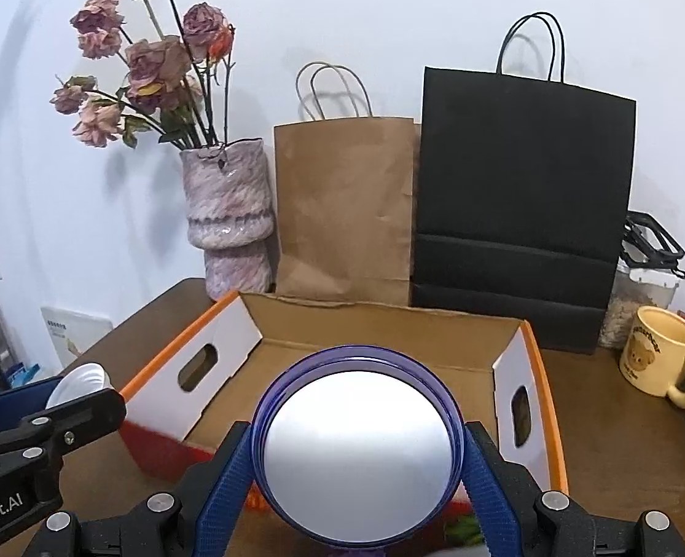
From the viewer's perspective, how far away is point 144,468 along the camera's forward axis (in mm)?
261

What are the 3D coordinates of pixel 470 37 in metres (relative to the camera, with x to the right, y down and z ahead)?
(0.166, -0.333, 0.415)

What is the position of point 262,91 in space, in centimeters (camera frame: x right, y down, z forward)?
(-12.5, -29.4, 53.1)

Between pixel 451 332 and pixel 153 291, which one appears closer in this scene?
pixel 451 332

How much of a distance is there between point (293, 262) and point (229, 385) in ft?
0.773

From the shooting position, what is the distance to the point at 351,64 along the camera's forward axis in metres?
0.480

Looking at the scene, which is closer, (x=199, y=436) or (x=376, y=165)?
(x=199, y=436)

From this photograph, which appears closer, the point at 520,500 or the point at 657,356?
the point at 520,500

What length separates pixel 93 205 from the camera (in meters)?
0.728

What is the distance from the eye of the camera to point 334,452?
0.346ft

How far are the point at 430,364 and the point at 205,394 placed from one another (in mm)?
241

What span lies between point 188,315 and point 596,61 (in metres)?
0.698

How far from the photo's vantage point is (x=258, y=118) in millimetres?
550

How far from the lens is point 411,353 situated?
40.3 cm

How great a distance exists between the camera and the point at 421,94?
1.543 feet

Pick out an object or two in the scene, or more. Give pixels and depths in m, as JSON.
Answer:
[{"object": "yellow mug", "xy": [661, 358], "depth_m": 0.303}, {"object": "blue-rimmed round lid", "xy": [357, 451], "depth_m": 0.106}]

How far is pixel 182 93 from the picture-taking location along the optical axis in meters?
0.401

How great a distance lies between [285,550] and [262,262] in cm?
42.6
